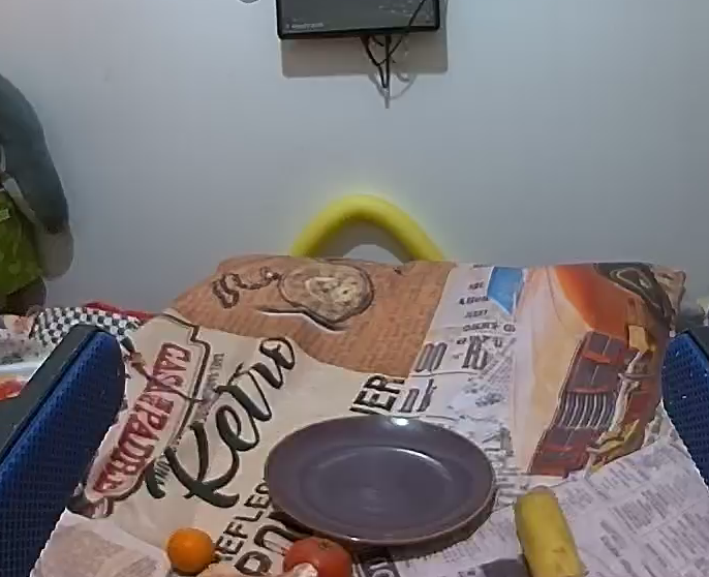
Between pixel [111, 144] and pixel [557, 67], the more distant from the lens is pixel [111, 144].
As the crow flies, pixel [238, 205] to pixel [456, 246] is 59 cm.
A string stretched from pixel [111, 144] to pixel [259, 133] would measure 45 cm.
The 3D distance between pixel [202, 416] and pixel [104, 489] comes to 13 cm.
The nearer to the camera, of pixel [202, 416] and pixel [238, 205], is pixel [202, 416].
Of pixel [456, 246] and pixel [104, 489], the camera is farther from pixel [456, 246].
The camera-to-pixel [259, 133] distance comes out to 161 cm.
